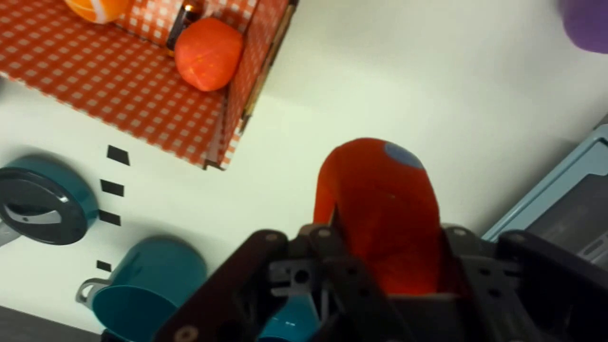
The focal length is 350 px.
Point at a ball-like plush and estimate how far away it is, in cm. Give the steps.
Position in the image: (210, 42)
Edges: (191, 83), (223, 23)
Apparent size = sqrt((223 - 191)^2 + (83 - 23)^2) = 68 px
Real size: about 5.1 cm
Depth = focal length * real size / apparent size = 350 * 5.1 / 68 = 26.2 cm
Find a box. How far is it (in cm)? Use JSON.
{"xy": [100, 67], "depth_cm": 26.1}
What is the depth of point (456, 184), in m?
0.354
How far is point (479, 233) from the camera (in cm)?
38.7
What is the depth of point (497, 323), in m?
0.076
